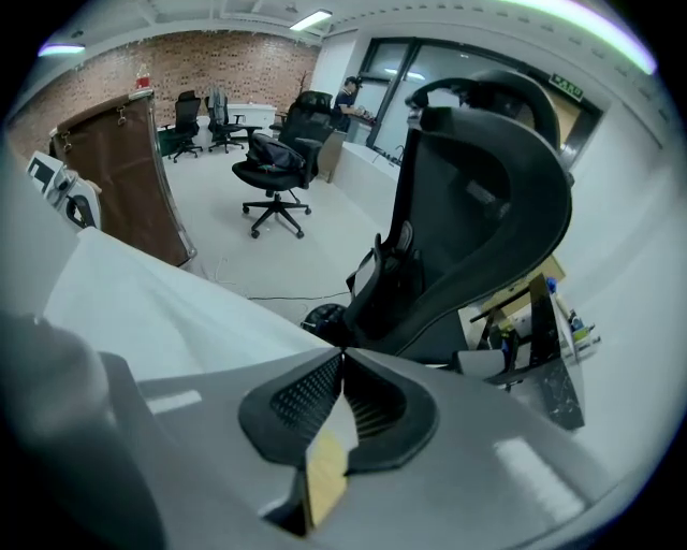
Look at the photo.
- Can you tell me which is farther away, the surface at (x=291, y=265) or the surface at (x=478, y=313)?
= surface at (x=478, y=313)
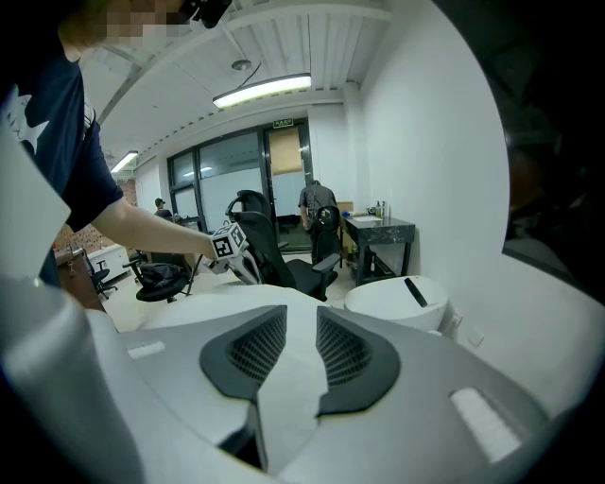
- Can you tell me which is farther away, the surface at (x=233, y=205) or the surface at (x=233, y=165)?
= surface at (x=233, y=165)
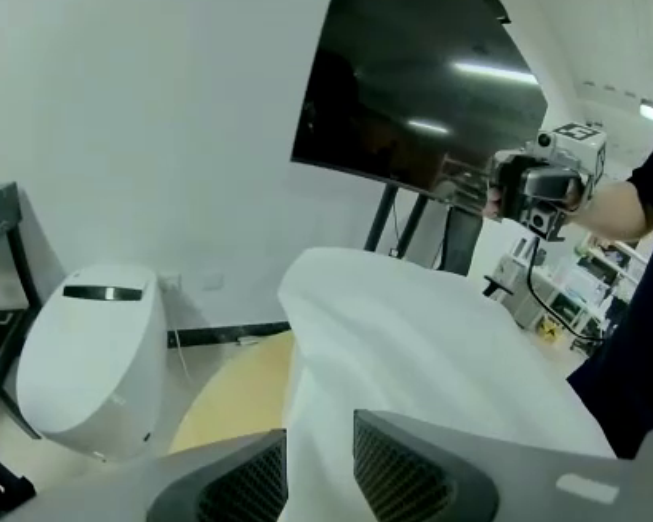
- Can you tell me which is farther away, the surface at (x=406, y=234) or the surface at (x=147, y=145)?
= surface at (x=406, y=234)
